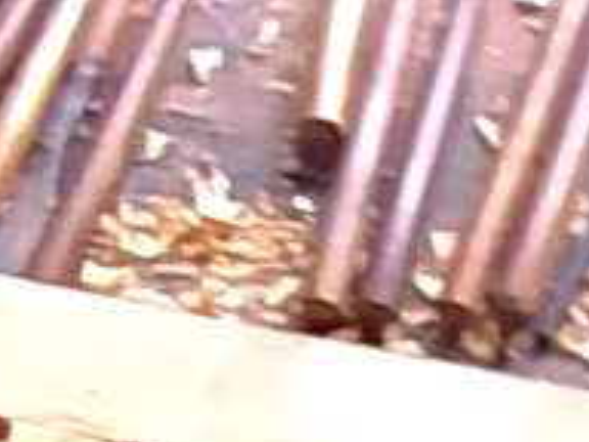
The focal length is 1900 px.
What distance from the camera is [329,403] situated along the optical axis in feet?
1.921

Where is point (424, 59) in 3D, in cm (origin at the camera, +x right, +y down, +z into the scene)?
(5.1, -6.3, 74.3)

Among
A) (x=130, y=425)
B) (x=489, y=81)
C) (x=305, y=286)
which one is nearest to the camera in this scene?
(x=130, y=425)

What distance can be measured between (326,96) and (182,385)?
17.7 centimetres

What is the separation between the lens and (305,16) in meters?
0.775

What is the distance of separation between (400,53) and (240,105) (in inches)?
2.60

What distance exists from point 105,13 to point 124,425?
23.8 cm

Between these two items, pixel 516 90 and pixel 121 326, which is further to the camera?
pixel 516 90

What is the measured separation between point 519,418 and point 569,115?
0.171 metres

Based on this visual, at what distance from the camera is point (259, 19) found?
2.502 feet

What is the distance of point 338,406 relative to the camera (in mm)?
585

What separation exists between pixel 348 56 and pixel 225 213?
3.41 inches

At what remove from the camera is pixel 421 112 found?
73.3cm

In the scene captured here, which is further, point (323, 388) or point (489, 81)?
point (489, 81)

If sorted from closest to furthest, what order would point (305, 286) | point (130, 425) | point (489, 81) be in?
point (130, 425) → point (305, 286) → point (489, 81)

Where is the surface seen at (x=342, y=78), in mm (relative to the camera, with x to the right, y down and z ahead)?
(18, -55, 738)

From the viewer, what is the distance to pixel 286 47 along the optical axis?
29.76 inches

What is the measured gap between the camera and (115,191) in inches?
28.31

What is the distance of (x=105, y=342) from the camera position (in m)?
0.601

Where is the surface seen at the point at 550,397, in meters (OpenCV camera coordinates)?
(0.078, 0.054, 0.584)

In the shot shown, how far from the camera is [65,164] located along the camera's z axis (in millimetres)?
729

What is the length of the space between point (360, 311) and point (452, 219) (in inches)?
2.38
